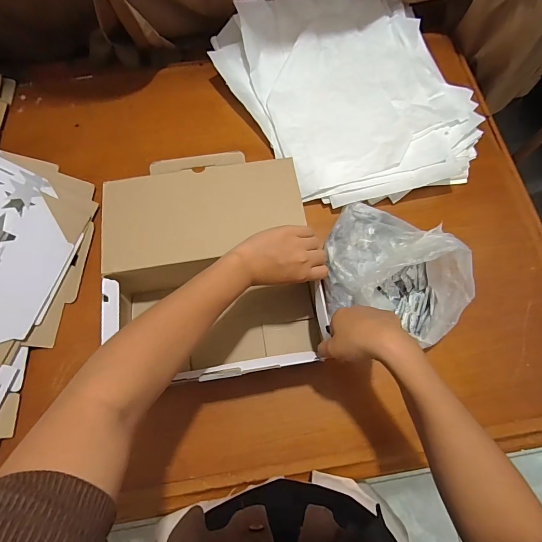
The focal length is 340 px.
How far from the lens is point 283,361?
1.360 feet

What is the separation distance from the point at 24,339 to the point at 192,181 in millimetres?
333

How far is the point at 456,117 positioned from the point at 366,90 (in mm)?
163

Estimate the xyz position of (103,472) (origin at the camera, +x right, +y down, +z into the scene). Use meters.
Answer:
(-0.107, 0.128, 0.216)

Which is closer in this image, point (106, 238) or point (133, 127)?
point (106, 238)

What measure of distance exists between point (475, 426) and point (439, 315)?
0.202m

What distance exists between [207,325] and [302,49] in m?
0.563

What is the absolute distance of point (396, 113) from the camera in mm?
597

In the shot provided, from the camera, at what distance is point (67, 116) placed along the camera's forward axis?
2.115ft

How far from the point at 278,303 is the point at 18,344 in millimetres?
379

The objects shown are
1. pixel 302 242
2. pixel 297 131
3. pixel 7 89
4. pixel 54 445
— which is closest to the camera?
pixel 54 445

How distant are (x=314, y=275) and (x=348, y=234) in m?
0.118

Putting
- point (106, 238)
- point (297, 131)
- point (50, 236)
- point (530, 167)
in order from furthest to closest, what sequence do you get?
point (530, 167) > point (297, 131) > point (50, 236) > point (106, 238)

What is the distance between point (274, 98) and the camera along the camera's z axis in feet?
1.996

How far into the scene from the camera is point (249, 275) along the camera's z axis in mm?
385

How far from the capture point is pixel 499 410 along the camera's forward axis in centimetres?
48.0

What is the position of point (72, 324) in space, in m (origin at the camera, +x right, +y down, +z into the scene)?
(-0.313, 0.084, 0.538)

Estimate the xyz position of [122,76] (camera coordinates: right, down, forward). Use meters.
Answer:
(-0.306, -0.401, 0.701)

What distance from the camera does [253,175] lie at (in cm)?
49.9

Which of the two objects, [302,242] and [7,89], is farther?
[7,89]

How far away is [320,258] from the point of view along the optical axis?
41.8 cm

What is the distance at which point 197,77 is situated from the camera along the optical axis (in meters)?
0.676

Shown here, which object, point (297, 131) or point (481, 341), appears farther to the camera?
point (297, 131)
